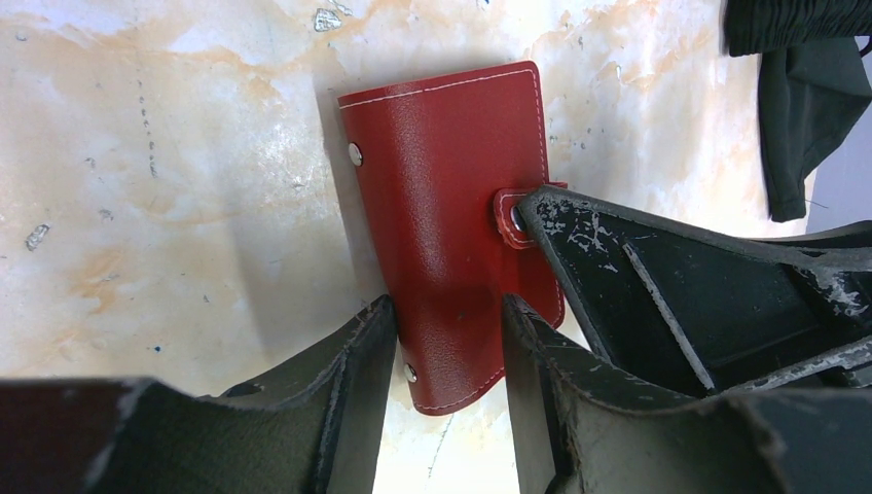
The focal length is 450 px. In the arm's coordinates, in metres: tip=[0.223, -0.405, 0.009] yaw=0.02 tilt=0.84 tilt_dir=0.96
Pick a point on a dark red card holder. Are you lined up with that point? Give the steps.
Dark red card holder: pixel (446, 133)
Where the gripper would land, going straight down: (443, 304)
Gap right in the picture ≈ -0.001 m
Gap up in the picture ≈ 0.055 m
Picture right, in the arm's axes = (cos(yaw), sin(yaw)) = (cos(0.02), sin(0.02)) = (1.000, 0.020)
Picture up, in the arm's axes = (-sin(yaw), cos(yaw)) = (-0.020, 1.000)
Move = gap right × picture right + gap up × picture up = -0.001 × (1.000, 0.020) + 0.055 × (-0.020, 1.000) = (-0.002, 0.055) m
Target = tip + move = (0.223, -0.405) + (-0.002, 0.055) = (0.221, -0.350) m
Length of the move = √((-0.002)² + 0.055²) = 0.055 m
Lined up (within 0.02 m)? 0.055 ≥ 0.02, so no
